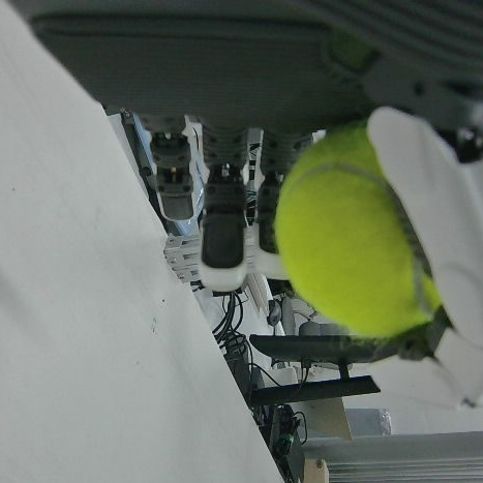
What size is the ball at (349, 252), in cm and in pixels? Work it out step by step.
Real size: about 4.9 cm
Edges: (306, 151), (385, 336)
Size in the image = sqrt((385 - 306)^2 + (336 - 151)^2) = 201 px
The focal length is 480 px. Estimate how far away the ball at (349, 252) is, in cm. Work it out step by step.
Distance from the camera = focal length * real size / size in the image = 480 * 4.9 / 201 = 11.7 cm
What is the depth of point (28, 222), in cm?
40.4
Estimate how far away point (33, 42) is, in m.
0.45
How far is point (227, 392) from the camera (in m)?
0.84
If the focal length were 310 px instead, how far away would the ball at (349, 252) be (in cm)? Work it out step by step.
Distance from the camera = focal length * real size / size in the image = 310 * 4.9 / 201 = 7.6 cm
